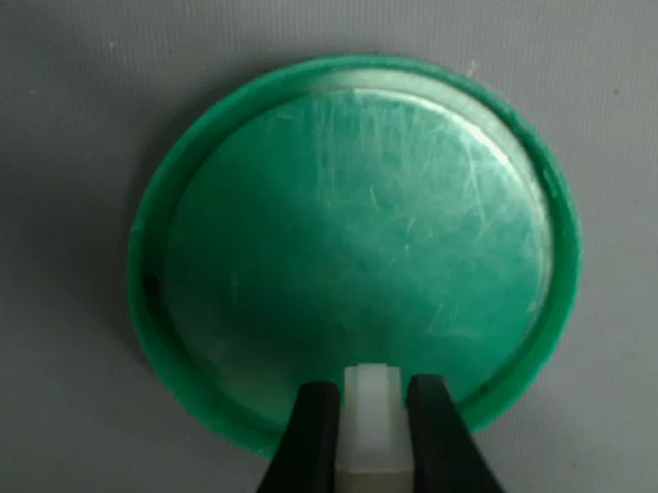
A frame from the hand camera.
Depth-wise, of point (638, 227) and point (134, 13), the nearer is point (134, 13).
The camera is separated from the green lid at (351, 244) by 13.7 centimeters.
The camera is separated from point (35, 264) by 13.6 centimeters.
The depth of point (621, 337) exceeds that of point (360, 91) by 3.0 centimeters.
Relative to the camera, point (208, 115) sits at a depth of 12.4 centimeters.
